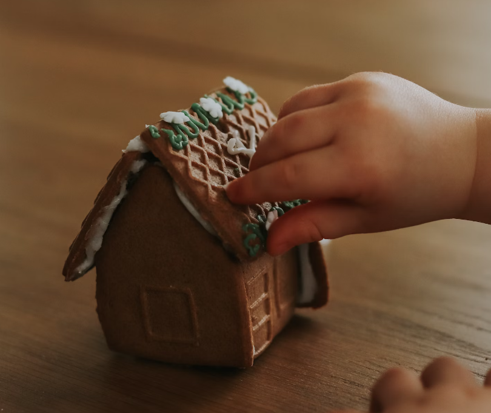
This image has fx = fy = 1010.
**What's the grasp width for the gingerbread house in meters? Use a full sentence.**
The width across the gingerbread house works out to 0.090 m.

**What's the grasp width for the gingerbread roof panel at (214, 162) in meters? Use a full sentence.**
The real-world width of the gingerbread roof panel at (214, 162) is close to 0.060 m.

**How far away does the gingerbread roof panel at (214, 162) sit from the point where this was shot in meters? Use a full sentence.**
In this image, the depth of the gingerbread roof panel at (214, 162) is roughly 0.372 m.

